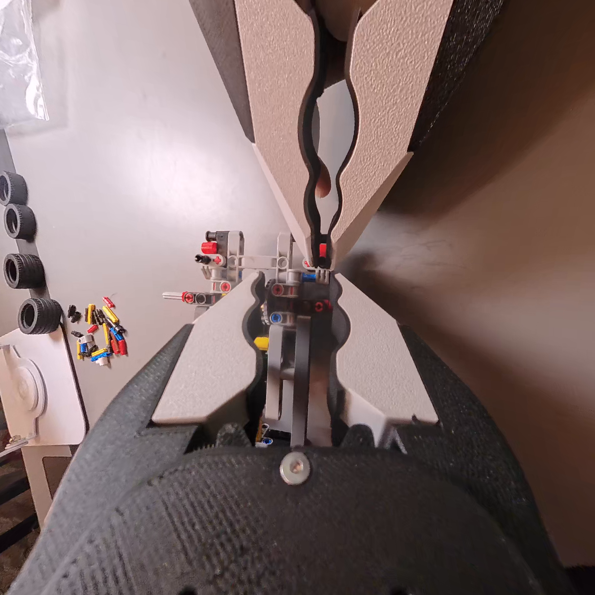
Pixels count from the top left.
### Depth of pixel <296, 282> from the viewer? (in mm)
140mm

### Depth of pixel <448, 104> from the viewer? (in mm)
135mm

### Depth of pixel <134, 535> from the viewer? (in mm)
42mm

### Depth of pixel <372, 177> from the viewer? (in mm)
96mm

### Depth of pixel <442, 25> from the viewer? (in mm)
69mm

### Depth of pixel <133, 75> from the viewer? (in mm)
226mm

